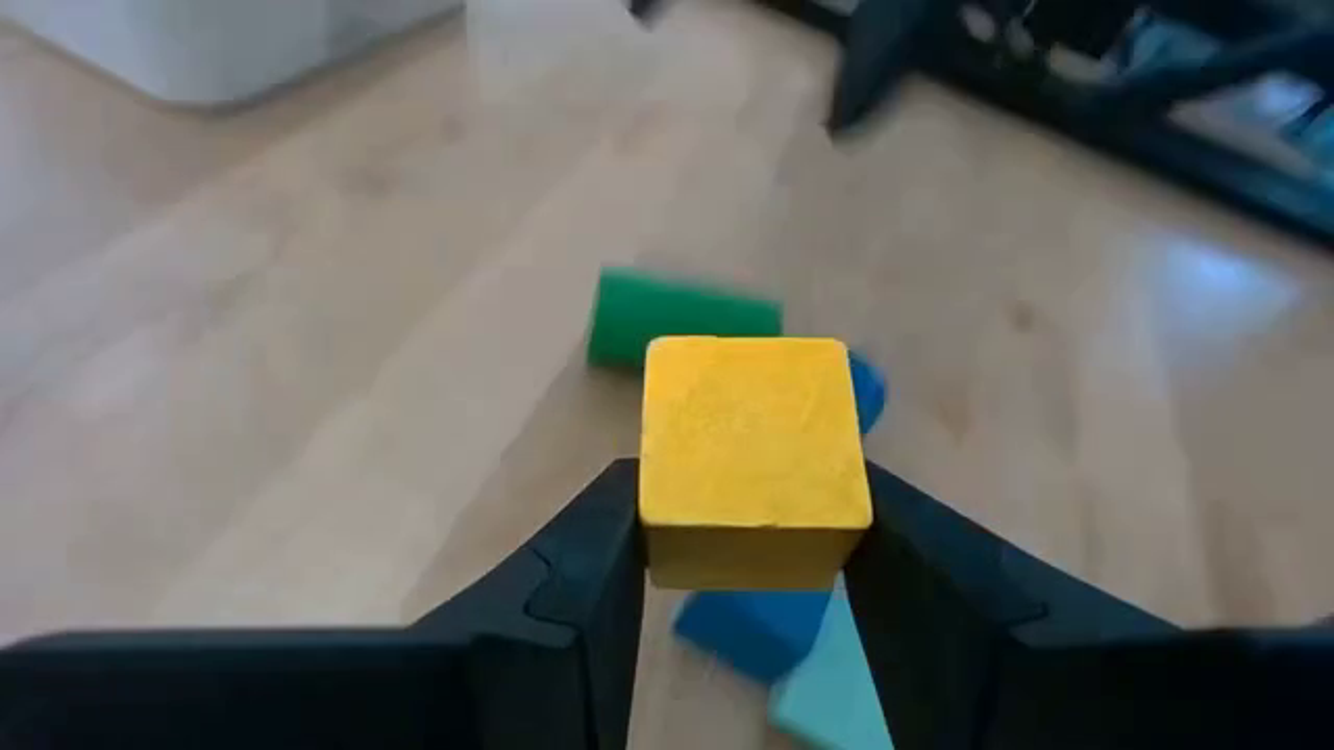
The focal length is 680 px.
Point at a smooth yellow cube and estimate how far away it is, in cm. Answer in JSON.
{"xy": [753, 467], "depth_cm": 8.7}
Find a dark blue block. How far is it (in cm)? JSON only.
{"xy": [753, 626], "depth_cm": 15.4}
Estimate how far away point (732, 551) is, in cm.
8.9
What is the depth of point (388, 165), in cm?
26.3
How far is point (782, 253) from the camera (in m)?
0.293
